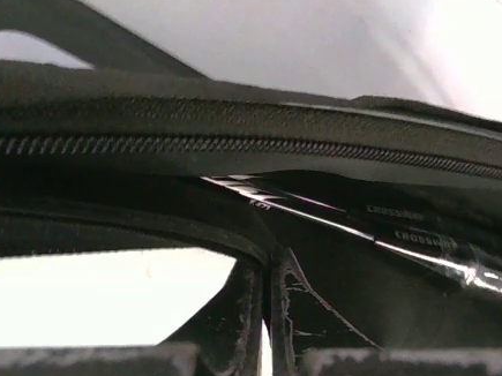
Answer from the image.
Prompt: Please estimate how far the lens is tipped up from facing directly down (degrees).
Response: 21

